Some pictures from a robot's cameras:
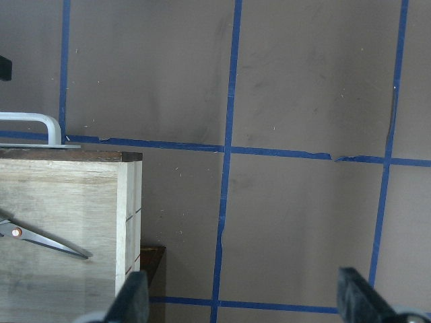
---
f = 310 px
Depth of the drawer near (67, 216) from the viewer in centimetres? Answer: Roughly 35.0 cm.
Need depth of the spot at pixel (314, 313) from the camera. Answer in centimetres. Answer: Roughly 48.7 cm.
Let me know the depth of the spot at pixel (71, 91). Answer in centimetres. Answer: Roughly 45.2 cm.
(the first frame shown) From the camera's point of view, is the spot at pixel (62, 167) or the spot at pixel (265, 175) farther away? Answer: The spot at pixel (265, 175).
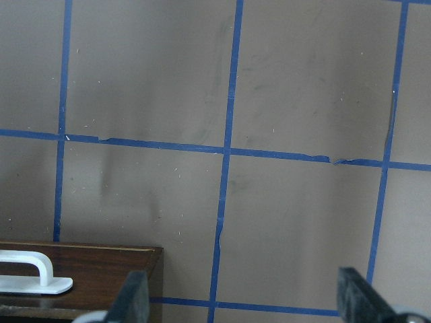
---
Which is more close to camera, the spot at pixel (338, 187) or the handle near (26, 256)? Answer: The handle near (26, 256).
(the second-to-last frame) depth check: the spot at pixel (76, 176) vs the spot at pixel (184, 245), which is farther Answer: The spot at pixel (184, 245).
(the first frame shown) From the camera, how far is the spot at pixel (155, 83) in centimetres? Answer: Roughly 45.1 cm.
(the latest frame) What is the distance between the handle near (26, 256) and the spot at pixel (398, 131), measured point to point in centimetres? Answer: Roughly 51.5 cm.
